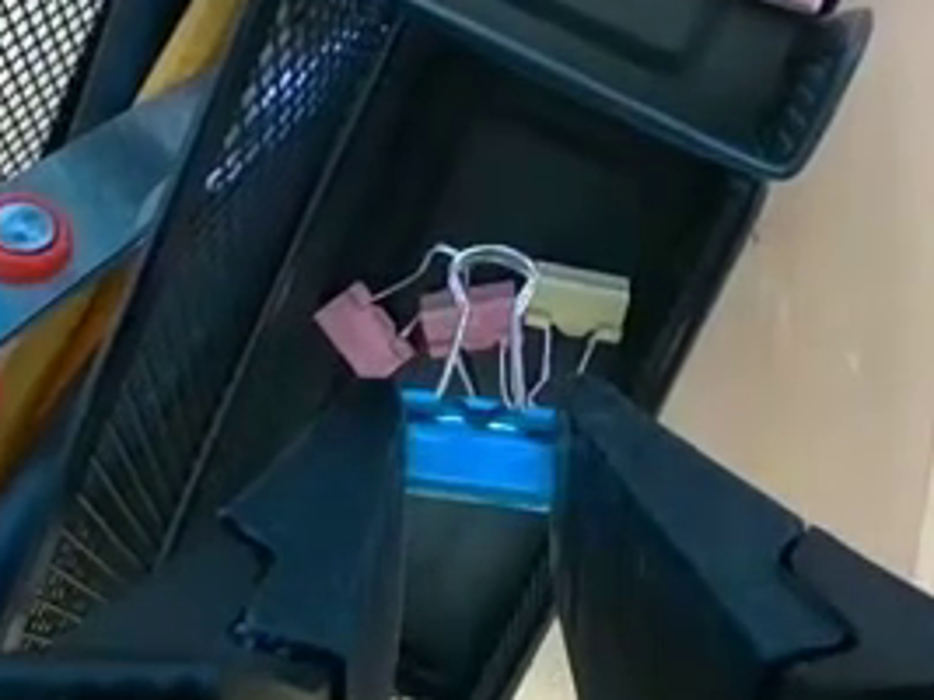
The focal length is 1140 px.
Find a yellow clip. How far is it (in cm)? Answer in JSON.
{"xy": [582, 299], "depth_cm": 17.0}
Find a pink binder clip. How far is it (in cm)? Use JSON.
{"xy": [355, 327], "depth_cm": 17.5}
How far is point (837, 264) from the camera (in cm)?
16.7
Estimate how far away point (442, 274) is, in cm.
17.8
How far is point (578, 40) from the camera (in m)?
0.168
